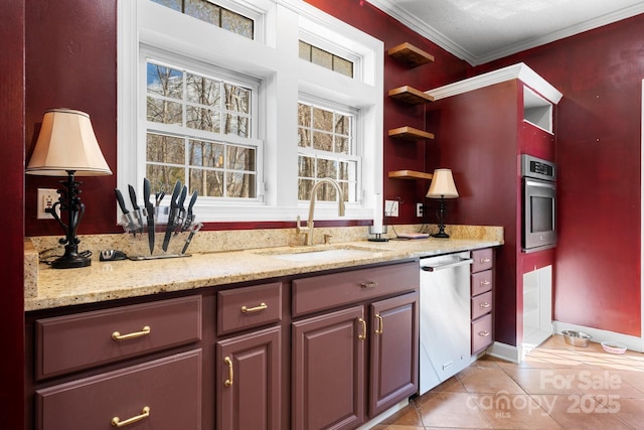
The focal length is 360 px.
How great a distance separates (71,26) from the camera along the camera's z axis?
1540 mm

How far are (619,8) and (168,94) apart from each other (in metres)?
3.54

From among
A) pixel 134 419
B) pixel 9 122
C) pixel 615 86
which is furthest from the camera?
pixel 615 86

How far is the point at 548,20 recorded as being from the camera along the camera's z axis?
10.2 ft

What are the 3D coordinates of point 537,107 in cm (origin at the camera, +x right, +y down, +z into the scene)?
(196, -98, 329)

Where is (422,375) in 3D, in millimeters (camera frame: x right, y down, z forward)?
(580, 926, 2102)

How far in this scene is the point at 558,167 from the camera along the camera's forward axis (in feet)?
10.9

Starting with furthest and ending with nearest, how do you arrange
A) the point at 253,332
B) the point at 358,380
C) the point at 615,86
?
the point at 615,86 → the point at 358,380 → the point at 253,332

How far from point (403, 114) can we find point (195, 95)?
1.76 meters

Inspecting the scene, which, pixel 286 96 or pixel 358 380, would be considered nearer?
pixel 358 380

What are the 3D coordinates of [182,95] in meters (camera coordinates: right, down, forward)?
(-0.77, -0.66, 2.01)

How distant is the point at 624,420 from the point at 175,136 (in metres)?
2.86

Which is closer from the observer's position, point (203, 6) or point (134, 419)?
point (134, 419)

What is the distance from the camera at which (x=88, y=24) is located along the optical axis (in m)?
1.58

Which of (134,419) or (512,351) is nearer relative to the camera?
(134,419)

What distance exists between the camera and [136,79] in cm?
171

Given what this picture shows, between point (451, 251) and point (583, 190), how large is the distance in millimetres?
1799

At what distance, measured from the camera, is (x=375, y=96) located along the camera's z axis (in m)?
2.84

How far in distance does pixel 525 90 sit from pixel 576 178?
3.33 feet

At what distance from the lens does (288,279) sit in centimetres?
145

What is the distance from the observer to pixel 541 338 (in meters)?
3.15

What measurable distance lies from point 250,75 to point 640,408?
118 inches

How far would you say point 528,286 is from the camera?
135 inches
